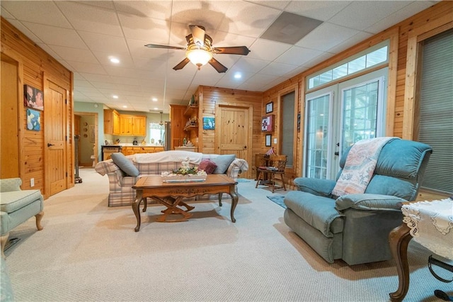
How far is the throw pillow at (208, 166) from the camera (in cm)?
352.7
